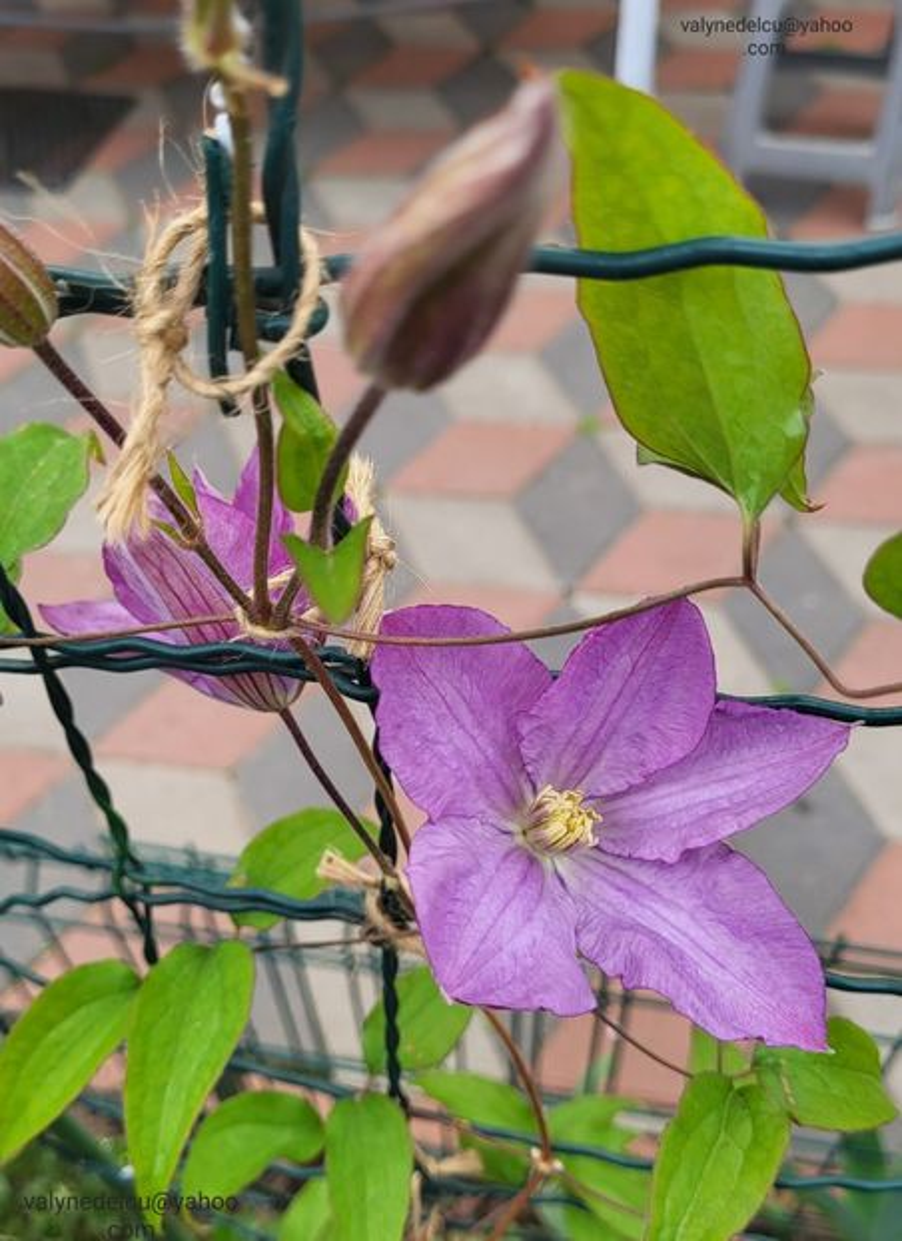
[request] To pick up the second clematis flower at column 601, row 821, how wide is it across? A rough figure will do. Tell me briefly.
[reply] Around 5 in, I'd say.
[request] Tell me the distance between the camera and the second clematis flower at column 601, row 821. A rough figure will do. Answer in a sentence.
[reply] It's about 17 in away.
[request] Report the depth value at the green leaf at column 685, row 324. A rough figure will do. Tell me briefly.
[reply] Estimated at 14 in.
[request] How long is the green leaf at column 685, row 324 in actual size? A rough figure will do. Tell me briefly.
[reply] About 3 in, I think.
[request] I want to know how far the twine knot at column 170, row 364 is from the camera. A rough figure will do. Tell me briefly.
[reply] 14 in.
